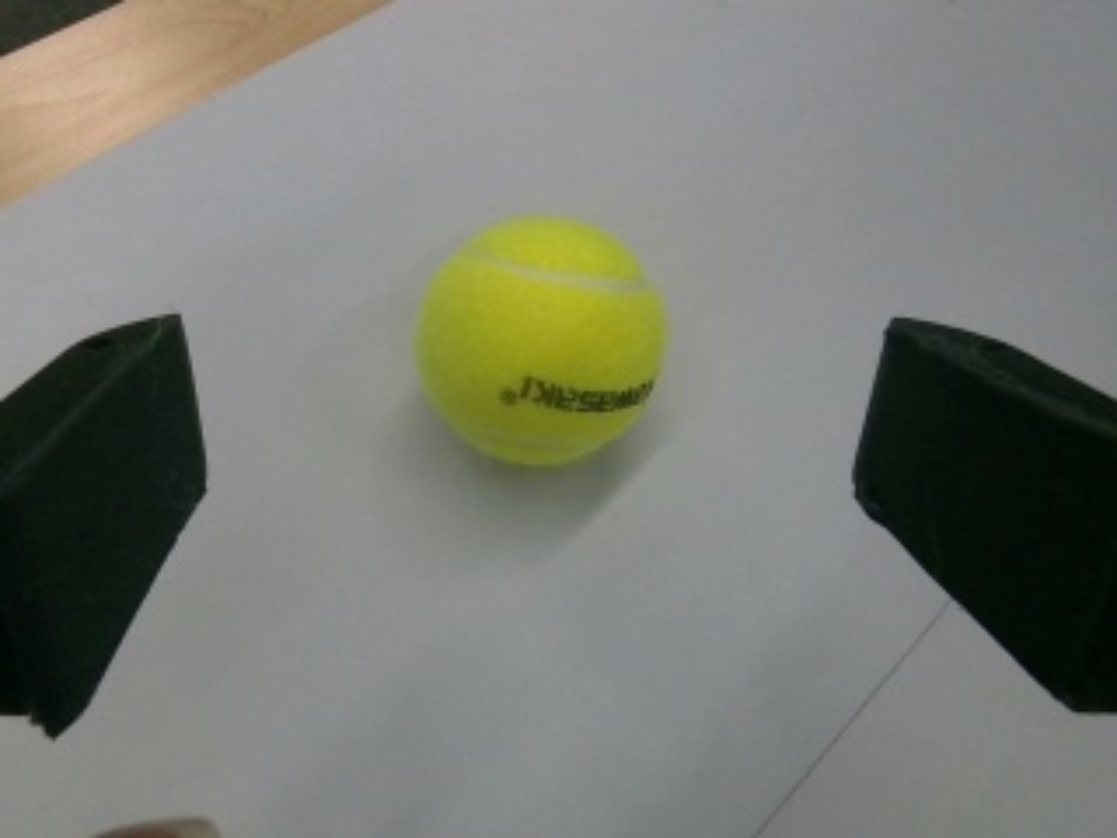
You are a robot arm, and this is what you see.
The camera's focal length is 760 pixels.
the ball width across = 6cm
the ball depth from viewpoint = 18cm
